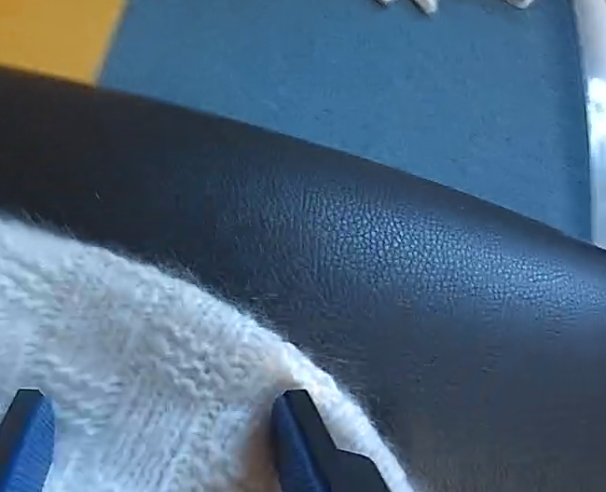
the sofa at (x=342, y=35) distance to camera (cm): 38.7
farther target (the spot at (x=461, y=143), the spot at (x=174, y=149)): spot at (x=461, y=143)
d(the spot at (x=461, y=143), the spot at (x=66, y=157)) (cm): 29.5
more remote of the spot at (x=597, y=7) and the spot at (x=492, y=343): spot at (x=597, y=7)
the spot at (x=316, y=465) depth (from camera) (cm): 9.0
the spot at (x=66, y=157) camera distance (cm): 14.0
camera depth of the spot at (x=47, y=416) (cm): 10.2
